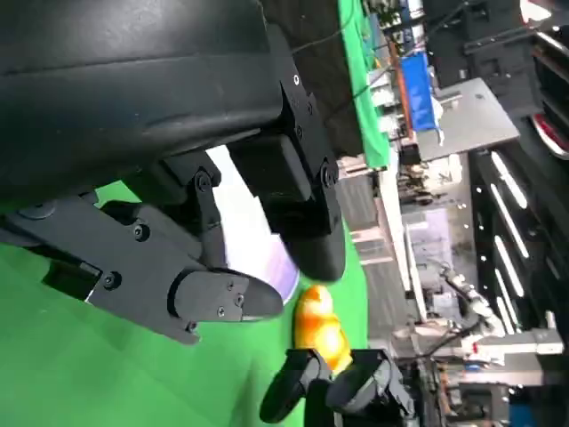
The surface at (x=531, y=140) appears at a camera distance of 464.7 centimeters.
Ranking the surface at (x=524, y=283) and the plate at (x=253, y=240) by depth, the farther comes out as the surface at (x=524, y=283).
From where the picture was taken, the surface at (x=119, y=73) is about 6.0 centimeters away.
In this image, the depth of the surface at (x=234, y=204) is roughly 30.9 centimeters.
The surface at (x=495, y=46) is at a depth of 202.0 centimeters.
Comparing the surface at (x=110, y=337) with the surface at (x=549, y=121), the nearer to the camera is the surface at (x=110, y=337).
